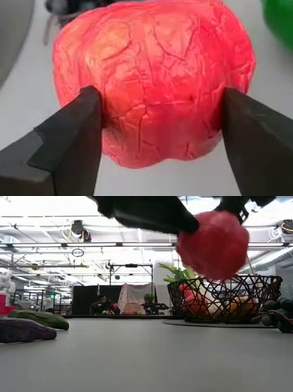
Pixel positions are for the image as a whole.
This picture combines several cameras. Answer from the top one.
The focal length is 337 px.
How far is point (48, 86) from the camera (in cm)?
28.7
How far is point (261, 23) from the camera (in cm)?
25.1
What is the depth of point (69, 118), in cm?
8.3
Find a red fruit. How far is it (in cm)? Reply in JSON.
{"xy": [153, 90], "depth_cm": 9.8}
